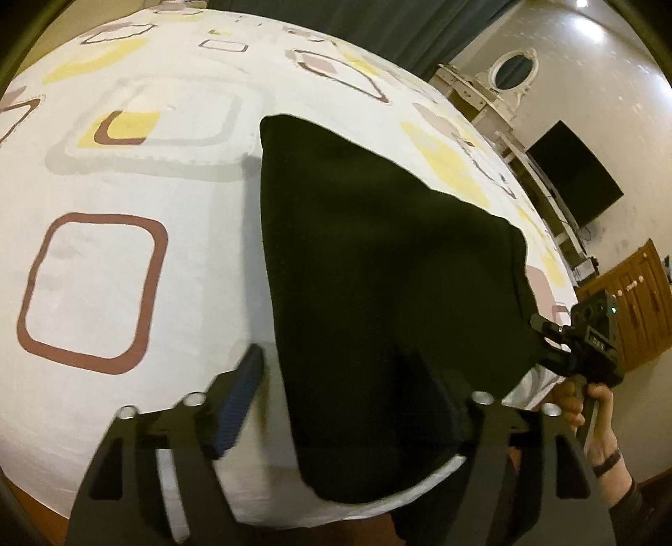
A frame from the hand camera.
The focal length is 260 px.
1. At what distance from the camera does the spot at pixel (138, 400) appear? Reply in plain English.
About 8.6 cm from the camera.
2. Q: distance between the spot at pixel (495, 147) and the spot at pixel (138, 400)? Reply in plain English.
Somewhere around 260.7 cm.
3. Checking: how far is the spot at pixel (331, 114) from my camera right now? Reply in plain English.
31.1 cm or so.
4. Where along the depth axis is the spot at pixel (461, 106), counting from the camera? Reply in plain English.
That's 197.3 cm.
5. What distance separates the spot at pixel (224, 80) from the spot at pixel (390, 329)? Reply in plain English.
My estimate is 37.2 cm.
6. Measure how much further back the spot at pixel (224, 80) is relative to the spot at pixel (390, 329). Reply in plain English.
My estimate is 11.3 cm.
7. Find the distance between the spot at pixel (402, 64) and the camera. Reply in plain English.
About 218.5 cm from the camera.
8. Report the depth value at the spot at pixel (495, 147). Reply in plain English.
Roughly 178.0 cm from the viewpoint.
